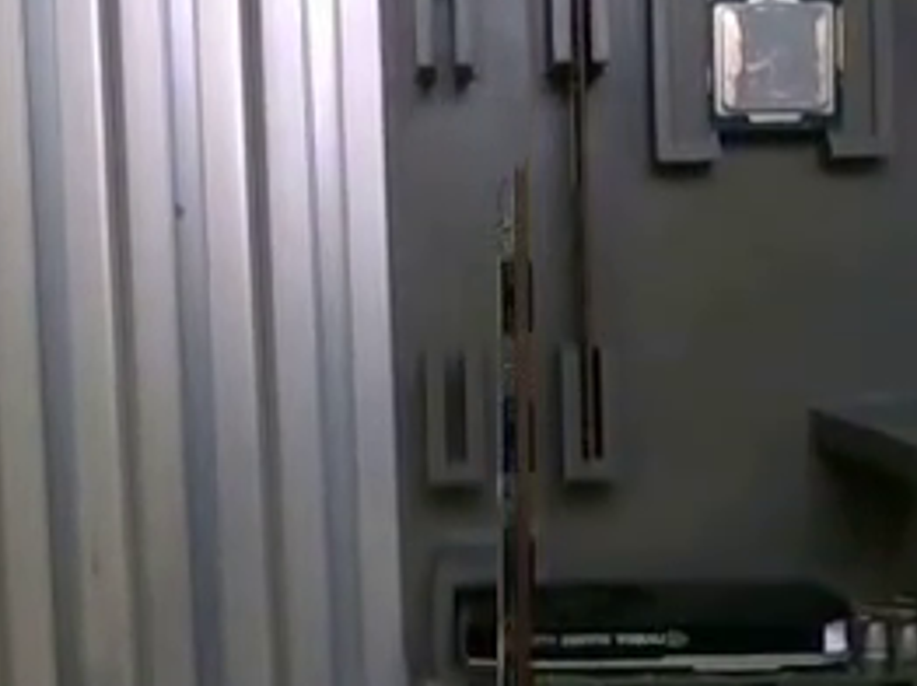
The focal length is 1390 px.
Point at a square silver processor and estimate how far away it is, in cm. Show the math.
Position in the image: (775, 43)
Opposite edges: (712, 61), (838, 61)
Size in pixels = 838 - 712 = 126 px
Real size: about 3.4 cm
Distance = focal length * real size / size in pixels = 1390 * 3.4 / 126 = 37.5 cm
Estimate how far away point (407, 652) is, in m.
0.393
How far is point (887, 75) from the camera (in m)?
0.372
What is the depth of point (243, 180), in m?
0.390
